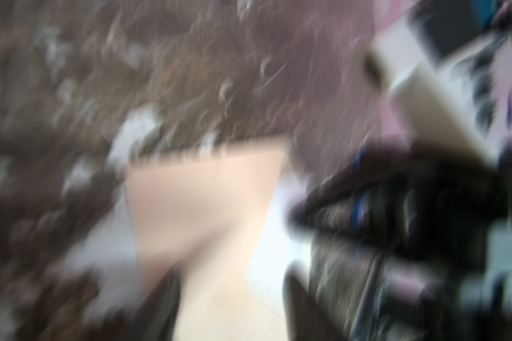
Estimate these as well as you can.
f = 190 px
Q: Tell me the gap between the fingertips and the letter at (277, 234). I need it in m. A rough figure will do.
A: 0.07 m
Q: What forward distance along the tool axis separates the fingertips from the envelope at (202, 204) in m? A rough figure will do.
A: 0.03 m
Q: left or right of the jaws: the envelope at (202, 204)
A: left
